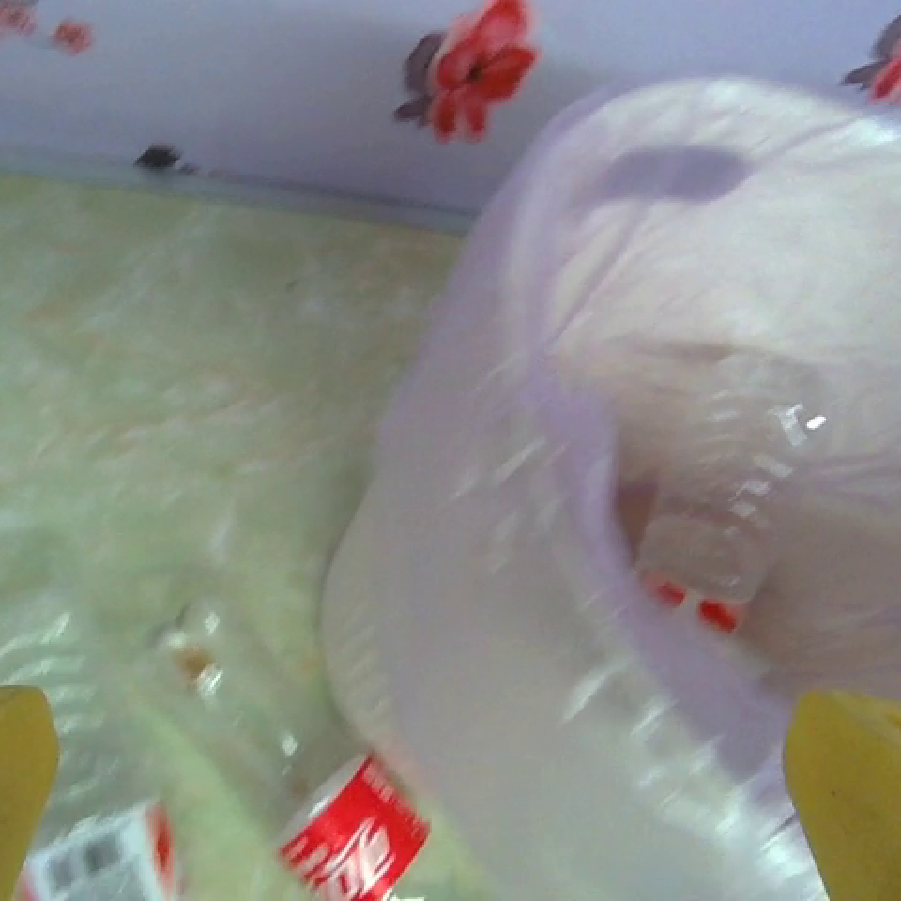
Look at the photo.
Which of the bottle at [749, 430] or the barcode label at [119, 858] survives longer if the picture is cropped downward from its top?
A. the barcode label
B. the bottle
A
Placing a thin print of this photo face up on a lightbox and looking down, which side would the bottle at [749, 430] appear on: right or left?
A. right
B. left
A
If the column index for the barcode label at [119, 858] were accidentally copied from the bottle at [749, 430], would it be too small or too large, with columns numbered left to right?
A. too small
B. too large
B
